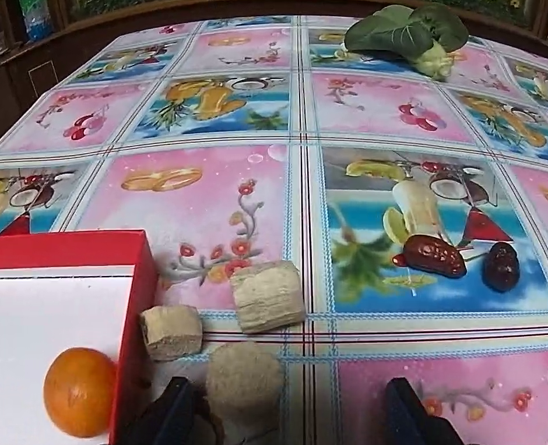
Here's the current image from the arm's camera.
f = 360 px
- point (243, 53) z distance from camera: 402 millimetres.
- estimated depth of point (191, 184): 212 millimetres.
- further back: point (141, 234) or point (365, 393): Point (141, 234).
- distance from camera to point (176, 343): 124 millimetres.
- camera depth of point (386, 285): 155 millimetres.
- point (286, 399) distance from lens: 119 millimetres.
